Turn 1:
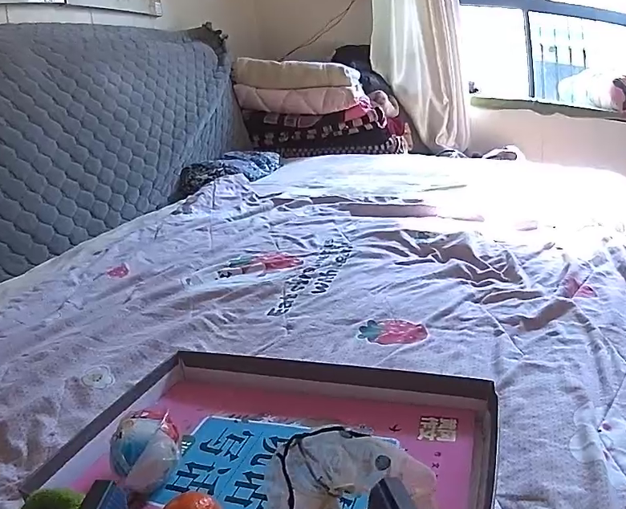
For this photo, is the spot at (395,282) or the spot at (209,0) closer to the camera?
the spot at (395,282)
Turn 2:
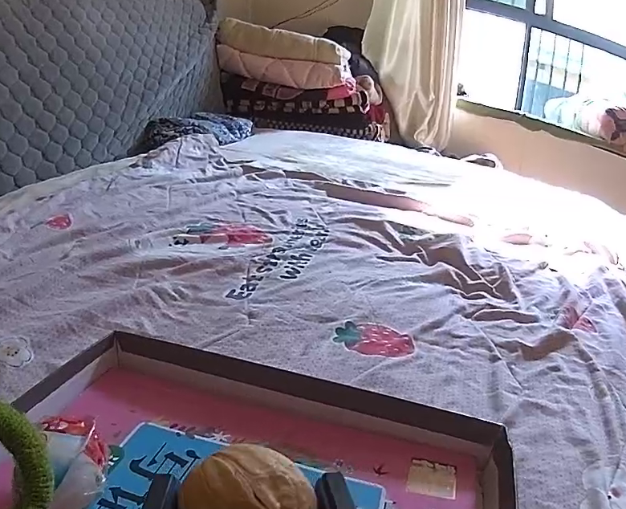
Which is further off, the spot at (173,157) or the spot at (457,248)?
the spot at (173,157)
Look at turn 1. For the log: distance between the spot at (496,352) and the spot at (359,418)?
around 182 mm
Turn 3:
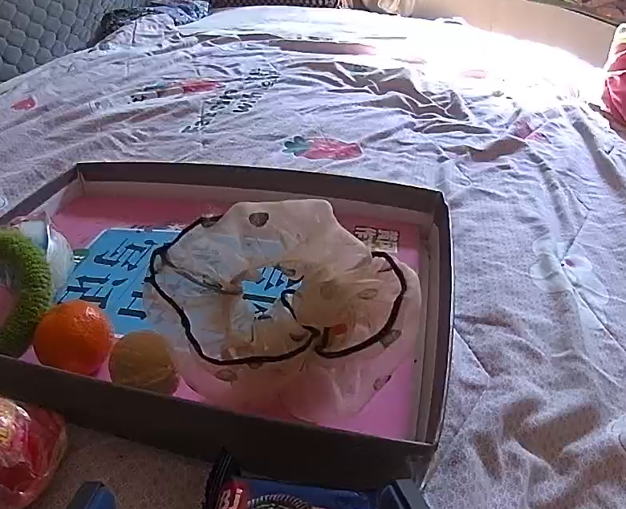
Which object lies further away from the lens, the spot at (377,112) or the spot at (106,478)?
the spot at (377,112)
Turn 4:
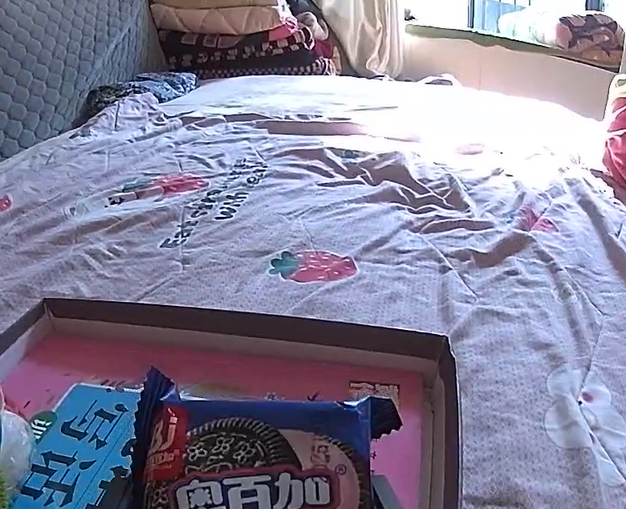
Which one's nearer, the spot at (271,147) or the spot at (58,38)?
the spot at (271,147)
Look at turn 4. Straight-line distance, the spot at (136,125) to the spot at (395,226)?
around 654 mm
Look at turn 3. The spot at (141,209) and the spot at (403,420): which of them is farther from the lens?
the spot at (141,209)
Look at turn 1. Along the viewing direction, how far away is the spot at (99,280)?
around 730 mm
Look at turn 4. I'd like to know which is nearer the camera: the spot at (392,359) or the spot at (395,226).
the spot at (392,359)
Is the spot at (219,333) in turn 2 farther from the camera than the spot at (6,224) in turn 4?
no
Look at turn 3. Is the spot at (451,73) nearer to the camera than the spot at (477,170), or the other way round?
the spot at (477,170)
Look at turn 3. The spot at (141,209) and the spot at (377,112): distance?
around 325 mm
